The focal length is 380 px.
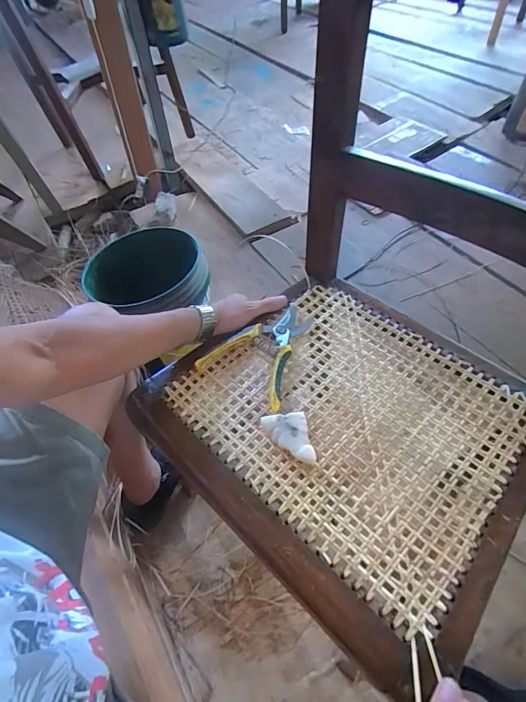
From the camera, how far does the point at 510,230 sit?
417mm

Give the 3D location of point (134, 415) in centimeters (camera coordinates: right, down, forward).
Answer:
(-18.0, 9.1, 53.2)

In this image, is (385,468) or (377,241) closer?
(385,468)

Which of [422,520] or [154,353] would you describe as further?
[154,353]

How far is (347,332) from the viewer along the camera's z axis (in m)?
0.590

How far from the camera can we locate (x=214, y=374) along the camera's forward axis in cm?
55.4

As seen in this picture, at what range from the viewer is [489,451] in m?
0.472

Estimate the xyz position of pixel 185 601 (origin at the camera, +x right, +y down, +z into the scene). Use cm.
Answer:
(-15.5, 50.2, 75.9)

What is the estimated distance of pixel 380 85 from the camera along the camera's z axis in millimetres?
2020

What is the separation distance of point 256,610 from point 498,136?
6.749ft

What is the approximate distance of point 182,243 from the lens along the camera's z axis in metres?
0.933

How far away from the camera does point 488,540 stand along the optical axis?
41.8 cm

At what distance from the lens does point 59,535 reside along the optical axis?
0.494m

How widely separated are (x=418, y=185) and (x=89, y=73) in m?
1.706

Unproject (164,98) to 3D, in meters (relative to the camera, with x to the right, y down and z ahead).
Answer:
(-0.616, -1.571, 2.359)

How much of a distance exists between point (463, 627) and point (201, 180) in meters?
1.737

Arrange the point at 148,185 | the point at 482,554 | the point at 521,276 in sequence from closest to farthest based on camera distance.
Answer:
the point at 482,554 → the point at 521,276 → the point at 148,185

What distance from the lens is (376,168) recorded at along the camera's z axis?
47.4 centimetres

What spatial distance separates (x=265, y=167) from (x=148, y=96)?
0.637 m

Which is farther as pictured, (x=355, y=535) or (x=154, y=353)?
(x=154, y=353)

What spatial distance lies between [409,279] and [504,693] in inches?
40.48

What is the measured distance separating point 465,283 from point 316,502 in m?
1.057

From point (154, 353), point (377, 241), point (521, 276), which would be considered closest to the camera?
point (154, 353)
